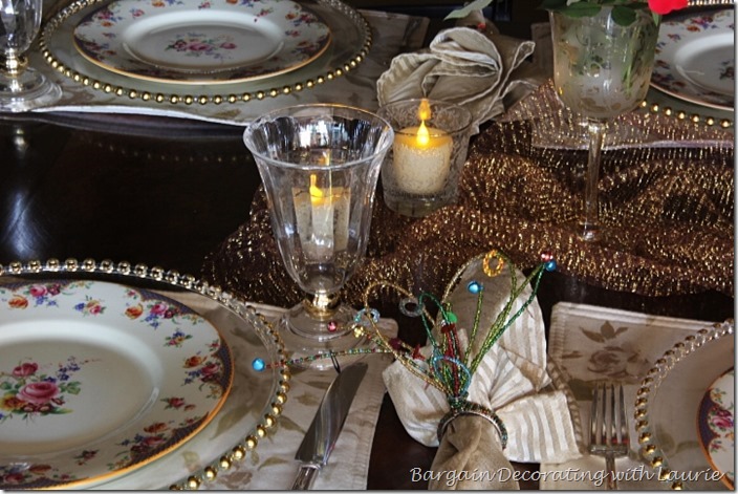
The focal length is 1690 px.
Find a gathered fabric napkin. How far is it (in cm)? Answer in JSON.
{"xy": [494, 391], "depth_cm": 132.0}
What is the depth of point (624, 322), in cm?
145.3
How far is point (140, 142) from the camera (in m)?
1.740
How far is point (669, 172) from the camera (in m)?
1.675
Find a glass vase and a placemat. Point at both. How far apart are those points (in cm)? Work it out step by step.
Glass vase: pixel (601, 82), depth ≈ 149.9 cm
Placemat: pixel (605, 361), depth ≈ 140.2 cm
Offset in the image plane ≈ 24.1 cm
Depth offset = 149.9 − 140.2 = 9.7 cm
Distance = √(offset in the image plane² + depth offset²) = √(24.1² + 9.7²) = 26.0 cm
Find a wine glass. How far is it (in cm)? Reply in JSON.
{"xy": [319, 213], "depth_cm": 138.3}
